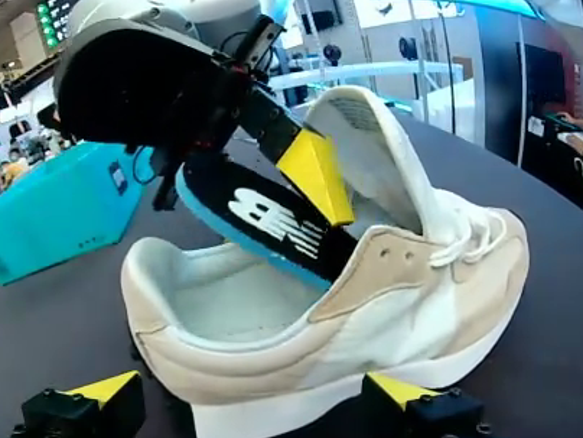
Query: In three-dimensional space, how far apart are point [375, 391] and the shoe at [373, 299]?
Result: About 1.4 inches.
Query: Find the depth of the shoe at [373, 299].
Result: About 4.6 inches.
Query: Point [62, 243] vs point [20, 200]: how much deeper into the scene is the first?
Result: About 2.1 inches.
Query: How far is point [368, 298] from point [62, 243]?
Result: About 18.2 inches.
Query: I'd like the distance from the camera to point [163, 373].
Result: About 4.7 inches.
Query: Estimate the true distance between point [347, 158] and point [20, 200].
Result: About 17.9 inches.
